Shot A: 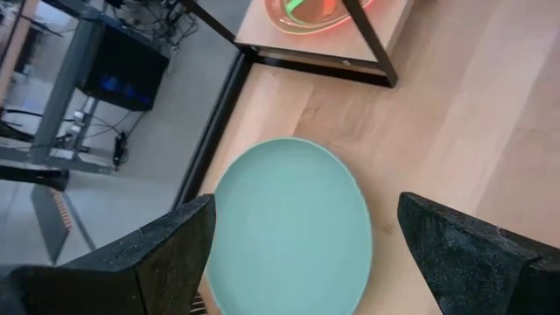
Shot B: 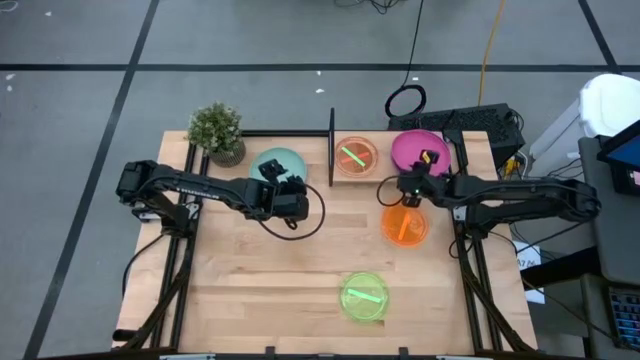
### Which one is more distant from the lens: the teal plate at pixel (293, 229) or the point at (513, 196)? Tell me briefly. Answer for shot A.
The teal plate at pixel (293, 229) is the more distant one.

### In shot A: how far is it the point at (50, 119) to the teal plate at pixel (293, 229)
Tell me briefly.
It's about 2.6 m.

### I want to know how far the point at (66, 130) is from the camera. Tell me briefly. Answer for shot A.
Its depth is about 2.5 m.

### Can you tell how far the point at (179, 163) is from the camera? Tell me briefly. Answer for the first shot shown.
That's 1.9 m.

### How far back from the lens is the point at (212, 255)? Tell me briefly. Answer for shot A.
Depth: 0.3 m.

